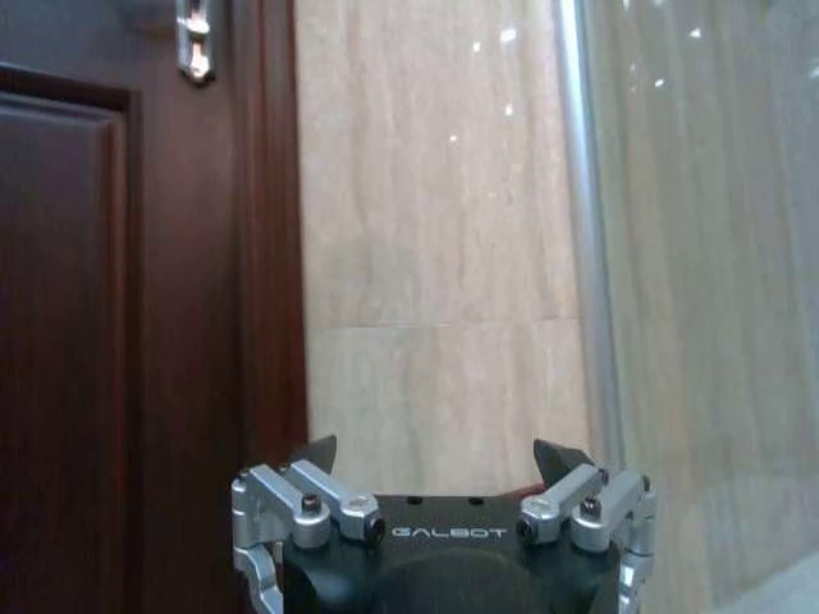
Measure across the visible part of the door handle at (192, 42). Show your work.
Physical size: about 4.8 cm
Opposite edges: (177, 43), (211, 41)
Size in pixels = sqrt((211 - 177)^2 + (43 - 41)^2) = 34 px
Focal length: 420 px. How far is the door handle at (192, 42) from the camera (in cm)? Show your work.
Depth = focal length * physical size / size in pixels = 420 * 4.8 / 34 = 59.3 cm
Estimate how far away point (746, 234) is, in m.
1.02
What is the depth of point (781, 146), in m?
1.13
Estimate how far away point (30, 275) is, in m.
0.51
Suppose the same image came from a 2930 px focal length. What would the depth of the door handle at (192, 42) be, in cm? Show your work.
Depth = focal length * physical size / size in pixels = 2930 * 4.8 / 34 = 413.6 cm
